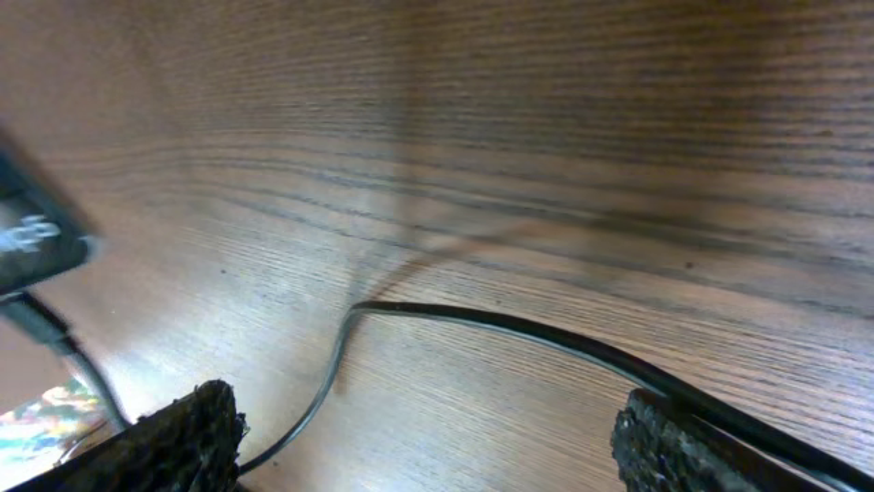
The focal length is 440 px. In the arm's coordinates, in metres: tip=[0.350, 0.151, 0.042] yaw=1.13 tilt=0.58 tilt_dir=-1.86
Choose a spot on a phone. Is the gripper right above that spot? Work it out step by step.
Phone: at (47, 241)
Where the gripper would land: (529, 289)
Error right in the image: about -0.112 m
Error up in the image: about 0.018 m
Image right, in the arm's axes = (cos(yaw), sin(yaw)) = (cos(1.13), sin(1.13)) = (0.427, 0.904)
Image up, in the arm's axes = (-sin(yaw), cos(yaw)) = (-0.904, 0.427)
Move = error right * image right + error up * image up = -0.112 * (0.427, 0.904) + 0.018 * (-0.904, 0.427) = (-0.064, -0.094) m
Goal = tip + move = (0.350, 0.151) + (-0.064, -0.094) = (0.286, 0.057) m
Length of the move = sqrt((-0.064)^2 + (-0.094)^2) = 0.114 m
Lined up (within 0.02 m)? 0.114 >= 0.02, so no
